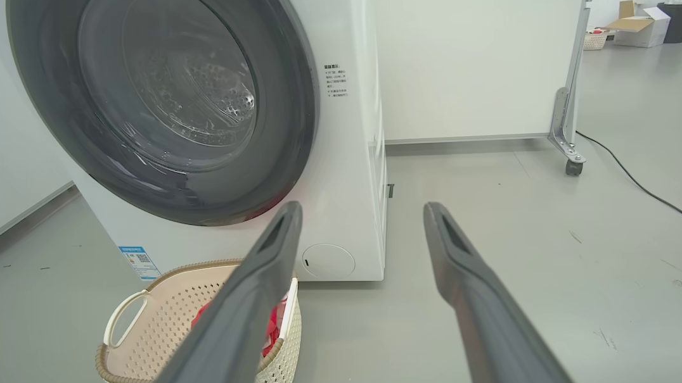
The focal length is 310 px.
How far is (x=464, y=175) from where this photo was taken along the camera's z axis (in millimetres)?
1031

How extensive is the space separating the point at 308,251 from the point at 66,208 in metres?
1.21

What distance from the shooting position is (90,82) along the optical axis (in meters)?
0.52

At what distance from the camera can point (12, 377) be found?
59.0 centimetres

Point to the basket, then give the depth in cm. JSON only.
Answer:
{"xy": [153, 316], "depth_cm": 55.7}

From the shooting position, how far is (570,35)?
0.90 metres

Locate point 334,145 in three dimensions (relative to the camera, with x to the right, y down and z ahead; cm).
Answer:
(-1.1, -7.3, 49.8)

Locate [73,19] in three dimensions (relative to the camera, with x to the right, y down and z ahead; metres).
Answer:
(-0.384, -0.247, 0.449)

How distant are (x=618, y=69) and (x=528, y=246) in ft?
6.28

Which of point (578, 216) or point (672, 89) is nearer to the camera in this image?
point (578, 216)

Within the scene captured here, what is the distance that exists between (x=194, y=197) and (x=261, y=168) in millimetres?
147

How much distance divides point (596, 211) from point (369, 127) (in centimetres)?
68.7

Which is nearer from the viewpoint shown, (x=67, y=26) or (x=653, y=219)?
(x=67, y=26)

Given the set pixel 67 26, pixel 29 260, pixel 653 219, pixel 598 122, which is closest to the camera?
pixel 67 26

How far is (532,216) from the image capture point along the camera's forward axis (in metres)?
0.80

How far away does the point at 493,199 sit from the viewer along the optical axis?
35.14 inches

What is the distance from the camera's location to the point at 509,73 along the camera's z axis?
38.25 inches

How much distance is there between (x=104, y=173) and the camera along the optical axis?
55.9cm
